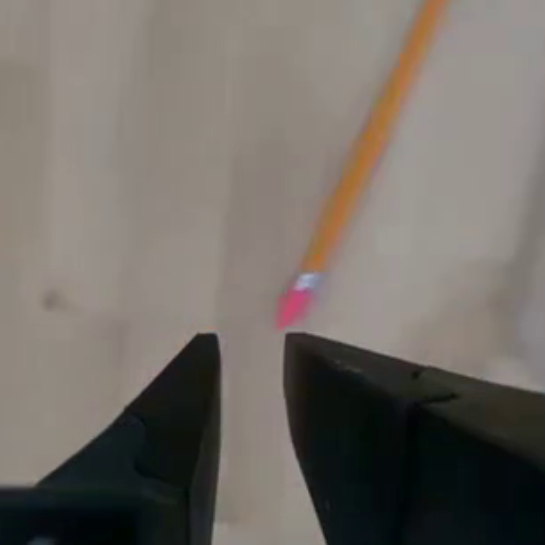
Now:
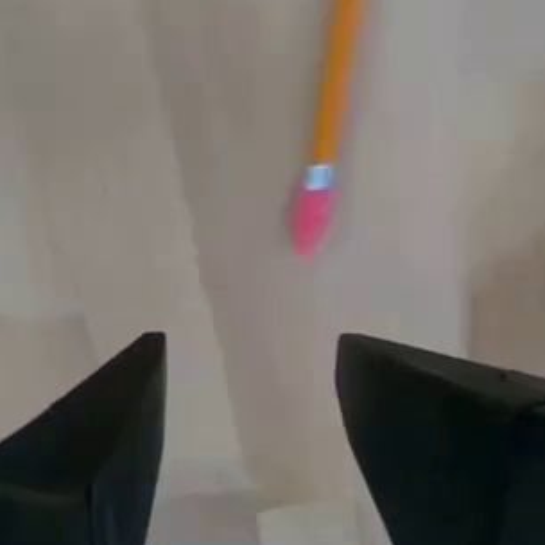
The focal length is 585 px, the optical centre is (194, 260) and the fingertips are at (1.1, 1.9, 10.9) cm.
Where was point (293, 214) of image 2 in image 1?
[283, 299]
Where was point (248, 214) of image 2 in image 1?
[254, 290]
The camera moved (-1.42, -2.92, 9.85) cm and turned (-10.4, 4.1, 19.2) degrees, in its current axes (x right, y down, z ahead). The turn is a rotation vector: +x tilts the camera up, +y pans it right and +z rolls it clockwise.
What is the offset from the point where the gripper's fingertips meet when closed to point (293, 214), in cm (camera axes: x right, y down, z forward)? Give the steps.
Match in image 1: (283, 299)
Lens distortion: small
Without the rotation = (283, 299) rotated by (10.4, -4.1, -19.2) degrees = (232, 170)
Parallax in x = 232 - 293 = -61 px
Pixels from centre = 232 - 194 = 38 px
Depth = (focal length * move right - pixels from centre * move ahead) / parallax = (585 * (-1.42) - 38 * 9.85) / (-61) = (-830.7 - 374.3) / (-61) = -1205 / (-61) = 19.8 cm
Right of the camera = (x - centre x) * depth / focal length = (293 - 194) * 19.8 / 585 = 3.4 cm
Down from the camera = (y - centre y) * depth / focal length = (214 - 260) * 19.8 / 585 = -1.6 cm
Offset = (right, down, depth) - fingertips = (3.4, -1.6, 19.8) - (1.1, 1.9, 10.9) = (2.3, -3.5, 8.9) cm
Would the fingertips close on that exact spot? no
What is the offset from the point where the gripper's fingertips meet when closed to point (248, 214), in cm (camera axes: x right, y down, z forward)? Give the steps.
Match in image 1: (254, 290)
Lens distortion: small
Without the rotation = (254, 290) rotated by (10.4, -4.1, -19.2) degrees = (202, 171)
Parallax in x = 202 - 248 = -46 px
Pixels from centre = 202 - 194 = 8 px
Depth = (focal length * move right - pixels from centre * move ahead) / parallax = (585 * (-1.42) - 8 * 9.85) / (-46) = (-830.7 - 78.8) / (-46) = -909.5 / (-46) = 19.8 cm
Right of the camera = (x - centre x) * depth / focal length = (248 - 194) * 19.8 / 585 = 1.8 cm
Down from the camera = (y - centre y) * depth / focal length = (214 - 260) * 19.8 / 585 = -1.6 cm
Offset = (right, down, depth) - fingertips = (1.8, -1.6, 19.8) - (1.1, 1.9, 10.9) = (0.7, -3.5, 8.9) cm
Would the fingertips close on that exact spot? no
